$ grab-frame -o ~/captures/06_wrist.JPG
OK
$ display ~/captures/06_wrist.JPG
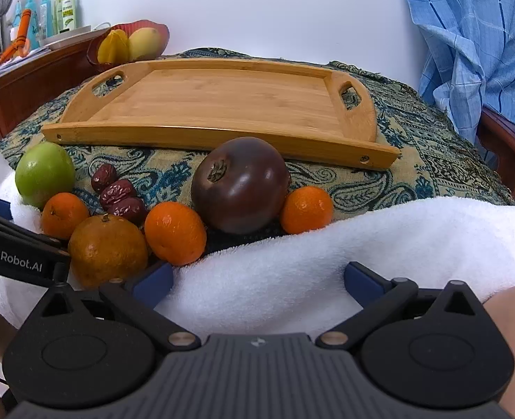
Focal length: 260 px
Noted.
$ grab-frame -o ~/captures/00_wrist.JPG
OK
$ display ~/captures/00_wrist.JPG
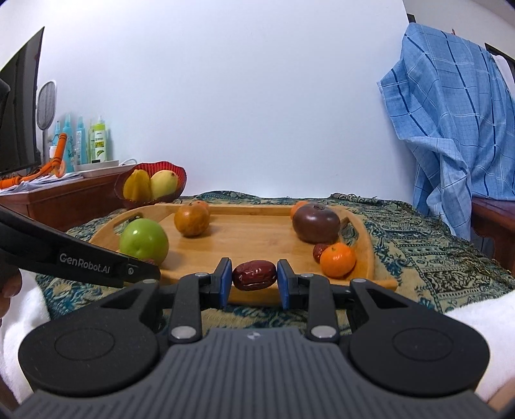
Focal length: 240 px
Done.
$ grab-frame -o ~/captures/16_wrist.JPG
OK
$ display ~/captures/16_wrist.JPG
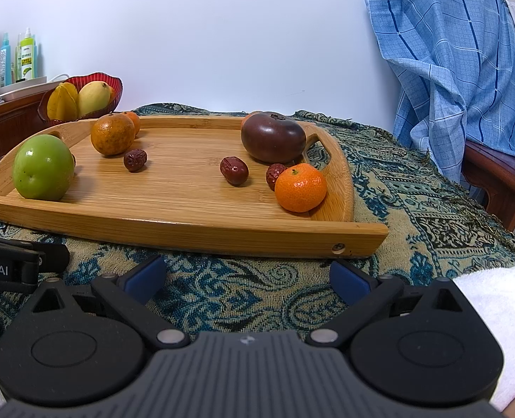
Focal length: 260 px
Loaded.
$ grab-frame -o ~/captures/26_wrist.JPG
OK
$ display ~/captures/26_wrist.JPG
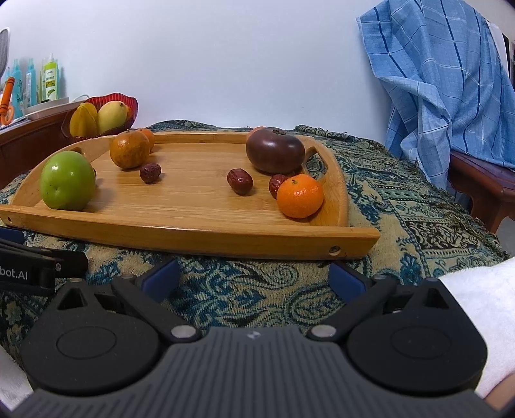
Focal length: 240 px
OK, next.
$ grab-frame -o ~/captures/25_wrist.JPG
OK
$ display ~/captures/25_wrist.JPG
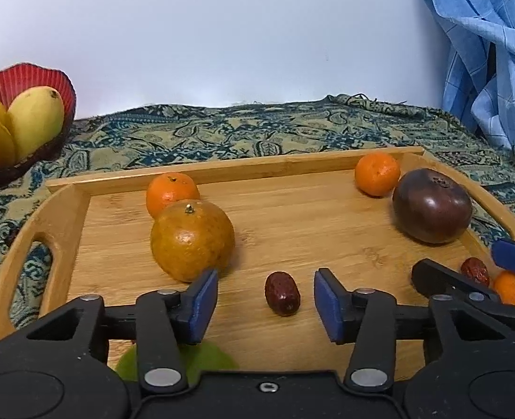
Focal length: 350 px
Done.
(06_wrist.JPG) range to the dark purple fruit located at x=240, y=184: 5.7 in
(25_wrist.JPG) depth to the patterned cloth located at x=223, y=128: 17.8 in
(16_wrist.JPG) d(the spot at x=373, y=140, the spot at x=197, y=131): 12.8 in
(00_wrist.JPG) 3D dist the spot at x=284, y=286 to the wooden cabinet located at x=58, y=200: 23.5 in
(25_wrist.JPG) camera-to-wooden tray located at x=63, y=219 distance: 9.6 in
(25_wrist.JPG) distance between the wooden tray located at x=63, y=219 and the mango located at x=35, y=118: 7.2 in
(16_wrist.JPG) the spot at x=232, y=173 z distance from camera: 8.2 in
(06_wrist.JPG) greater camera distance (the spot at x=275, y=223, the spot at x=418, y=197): The spot at x=418, y=197
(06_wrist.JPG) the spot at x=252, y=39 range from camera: 25.4 in
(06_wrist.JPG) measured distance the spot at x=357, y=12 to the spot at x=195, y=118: 25.6 in
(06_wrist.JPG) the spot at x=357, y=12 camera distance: 21.4 in
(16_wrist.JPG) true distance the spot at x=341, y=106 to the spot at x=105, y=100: 23.9 in
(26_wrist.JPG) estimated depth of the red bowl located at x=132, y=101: 21.5 in
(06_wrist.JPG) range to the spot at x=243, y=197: 5.7 in
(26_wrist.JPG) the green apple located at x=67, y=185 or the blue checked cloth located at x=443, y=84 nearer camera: The green apple
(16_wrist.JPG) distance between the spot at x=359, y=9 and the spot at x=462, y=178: 20.6 in
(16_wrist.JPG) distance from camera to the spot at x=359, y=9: 20.8 in
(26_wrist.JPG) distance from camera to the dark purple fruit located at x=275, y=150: 9.5 in
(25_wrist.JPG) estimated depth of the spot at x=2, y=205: 11.9 in
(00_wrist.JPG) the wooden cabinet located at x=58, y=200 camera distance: 17.3 in
